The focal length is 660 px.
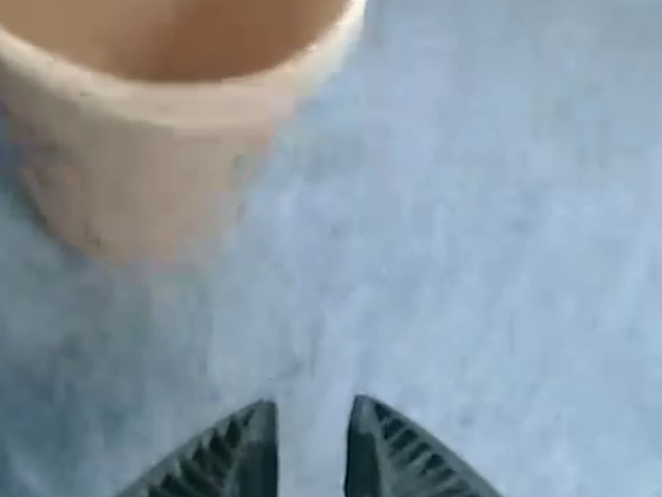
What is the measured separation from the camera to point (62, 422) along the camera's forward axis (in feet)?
0.537

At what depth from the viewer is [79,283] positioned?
178 millimetres

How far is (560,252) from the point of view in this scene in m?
0.233

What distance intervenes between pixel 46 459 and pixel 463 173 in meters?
0.157

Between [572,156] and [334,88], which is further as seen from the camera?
[572,156]

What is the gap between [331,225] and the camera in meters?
0.209

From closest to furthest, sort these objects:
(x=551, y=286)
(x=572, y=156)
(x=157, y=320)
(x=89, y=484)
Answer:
1. (x=89, y=484)
2. (x=157, y=320)
3. (x=551, y=286)
4. (x=572, y=156)

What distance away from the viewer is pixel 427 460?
10.6 centimetres

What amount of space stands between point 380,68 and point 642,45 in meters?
0.127

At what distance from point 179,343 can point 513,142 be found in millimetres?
141

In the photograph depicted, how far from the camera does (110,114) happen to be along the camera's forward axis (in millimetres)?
112

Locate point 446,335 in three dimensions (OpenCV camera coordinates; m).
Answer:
(0.036, 0.027, 0.207)

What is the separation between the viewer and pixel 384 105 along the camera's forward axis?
234mm

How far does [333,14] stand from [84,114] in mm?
55

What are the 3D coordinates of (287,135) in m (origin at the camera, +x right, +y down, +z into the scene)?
(-0.014, -0.036, 0.217)

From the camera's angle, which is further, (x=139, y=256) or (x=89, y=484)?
(x=139, y=256)

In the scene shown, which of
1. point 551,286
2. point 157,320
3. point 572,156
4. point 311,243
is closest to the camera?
point 157,320

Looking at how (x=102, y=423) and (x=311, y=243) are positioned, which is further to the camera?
(x=311, y=243)

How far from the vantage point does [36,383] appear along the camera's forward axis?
16.5 cm

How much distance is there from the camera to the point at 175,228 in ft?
0.549

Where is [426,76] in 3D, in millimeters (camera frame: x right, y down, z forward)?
(34, -62, 245)

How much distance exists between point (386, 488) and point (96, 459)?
0.093m

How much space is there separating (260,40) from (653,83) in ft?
0.627
